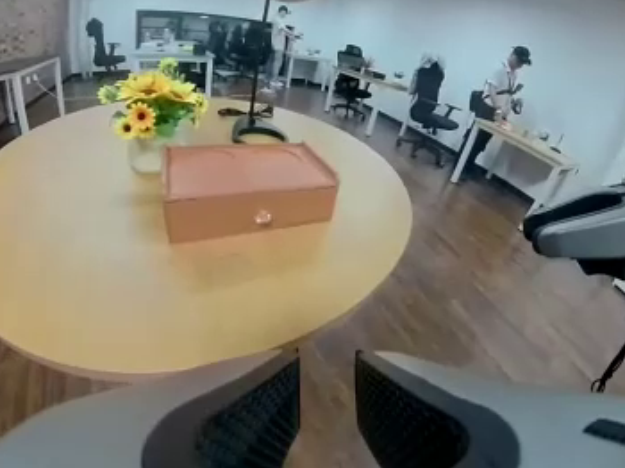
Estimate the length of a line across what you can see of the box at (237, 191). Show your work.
Physical size ≈ 23.1 cm
Opposite edges: (163, 195), (337, 187)
Size in pixels = √((337 - 163)² + (195 - 187)²) = 174 px
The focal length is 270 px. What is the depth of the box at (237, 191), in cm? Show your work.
Distance from the camera = focal length × physical size / size in pixels = 270 × 23.1 / 174 = 35.8 cm
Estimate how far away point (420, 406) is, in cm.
6.6
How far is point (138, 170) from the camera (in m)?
0.418
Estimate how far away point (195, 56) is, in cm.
220.1
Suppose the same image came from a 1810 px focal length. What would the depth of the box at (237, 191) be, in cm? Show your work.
Distance from the camera = focal length × physical size / size in pixels = 1810 × 23.1 / 174 = 240.3 cm
